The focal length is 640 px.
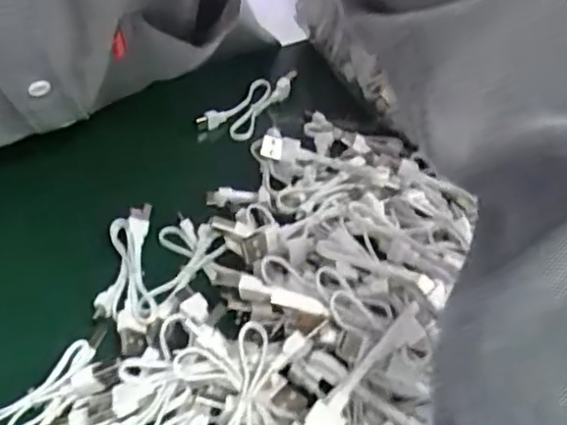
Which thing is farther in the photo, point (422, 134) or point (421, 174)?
point (421, 174)

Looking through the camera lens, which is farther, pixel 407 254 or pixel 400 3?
pixel 407 254

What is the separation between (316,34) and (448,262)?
225mm

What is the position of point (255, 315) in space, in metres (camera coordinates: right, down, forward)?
(-0.014, 0.051, 0.313)

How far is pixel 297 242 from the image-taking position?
12.23 inches

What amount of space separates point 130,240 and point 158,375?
0.09 m

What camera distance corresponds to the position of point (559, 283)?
0.15 metres

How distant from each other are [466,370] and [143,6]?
222mm

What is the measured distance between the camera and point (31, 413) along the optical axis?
273mm

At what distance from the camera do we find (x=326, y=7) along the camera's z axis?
0.44 metres

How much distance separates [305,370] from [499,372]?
0.14m

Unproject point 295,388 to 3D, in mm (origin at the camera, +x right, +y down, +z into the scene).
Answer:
(5, 77, 281)

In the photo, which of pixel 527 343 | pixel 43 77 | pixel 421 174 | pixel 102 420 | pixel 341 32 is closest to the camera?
pixel 527 343

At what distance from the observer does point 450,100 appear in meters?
0.17

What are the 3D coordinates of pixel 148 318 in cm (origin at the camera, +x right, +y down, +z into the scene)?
(-6.5, 5.1, 30.5)

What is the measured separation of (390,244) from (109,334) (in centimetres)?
14.3

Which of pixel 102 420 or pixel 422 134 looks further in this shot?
pixel 102 420

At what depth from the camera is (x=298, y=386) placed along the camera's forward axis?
28.2 centimetres

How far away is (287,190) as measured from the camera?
347mm

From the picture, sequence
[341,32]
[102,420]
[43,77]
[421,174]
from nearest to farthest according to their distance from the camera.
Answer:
1. [102,420]
2. [43,77]
3. [421,174]
4. [341,32]

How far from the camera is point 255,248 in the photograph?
0.31 m

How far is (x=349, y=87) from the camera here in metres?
0.44

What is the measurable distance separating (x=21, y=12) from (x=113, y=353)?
0.518ft
